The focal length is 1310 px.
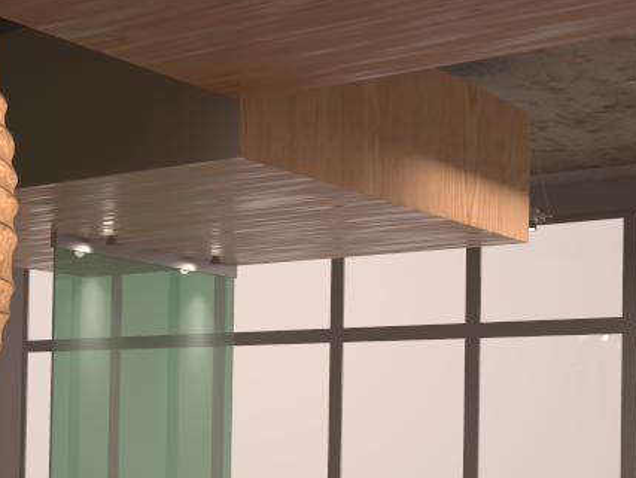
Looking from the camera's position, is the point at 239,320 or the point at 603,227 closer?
the point at 603,227

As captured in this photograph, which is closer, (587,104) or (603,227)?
(587,104)

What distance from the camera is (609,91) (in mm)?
6472

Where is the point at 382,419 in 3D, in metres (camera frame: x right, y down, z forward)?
(0.43, 1.20, 8.80)

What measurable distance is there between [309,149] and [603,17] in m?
1.35

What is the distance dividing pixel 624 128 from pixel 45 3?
458 centimetres

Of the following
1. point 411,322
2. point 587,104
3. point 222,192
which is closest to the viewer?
point 222,192

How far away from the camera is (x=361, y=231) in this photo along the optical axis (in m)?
5.63

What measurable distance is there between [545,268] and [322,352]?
1689 mm

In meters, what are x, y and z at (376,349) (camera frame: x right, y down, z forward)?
(0.39, 0.74, 8.90)

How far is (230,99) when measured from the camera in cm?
420

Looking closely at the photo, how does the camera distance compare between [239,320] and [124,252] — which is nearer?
[124,252]

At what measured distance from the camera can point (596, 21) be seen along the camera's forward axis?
342cm

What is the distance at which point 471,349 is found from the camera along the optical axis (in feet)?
27.9

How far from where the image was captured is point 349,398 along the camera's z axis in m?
8.96

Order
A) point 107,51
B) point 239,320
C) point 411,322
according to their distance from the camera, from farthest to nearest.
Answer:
1. point 239,320
2. point 411,322
3. point 107,51

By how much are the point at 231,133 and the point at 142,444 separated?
235cm

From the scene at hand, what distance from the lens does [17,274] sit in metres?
10.9

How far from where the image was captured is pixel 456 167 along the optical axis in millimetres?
5391

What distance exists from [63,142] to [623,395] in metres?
4.48

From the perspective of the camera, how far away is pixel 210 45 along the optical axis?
11.8 ft

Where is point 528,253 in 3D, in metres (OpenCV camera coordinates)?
(1.30, 0.10, 8.40)

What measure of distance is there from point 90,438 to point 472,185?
1.99 m
